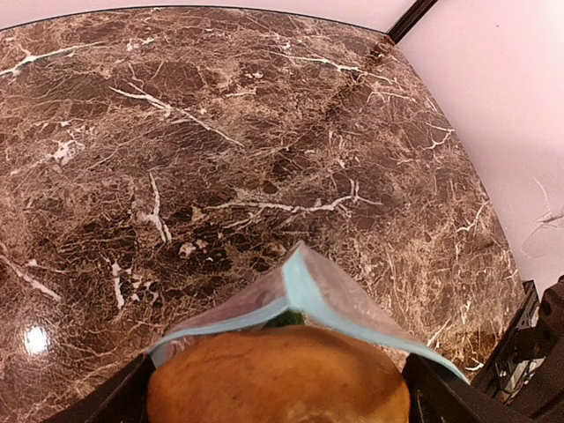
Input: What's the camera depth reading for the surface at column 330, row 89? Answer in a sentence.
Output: I'd estimate 43.3 cm.
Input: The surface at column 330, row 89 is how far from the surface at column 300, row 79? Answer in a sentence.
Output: The distance is about 5.2 cm.
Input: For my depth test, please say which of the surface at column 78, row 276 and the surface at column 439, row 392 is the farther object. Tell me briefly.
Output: the surface at column 78, row 276
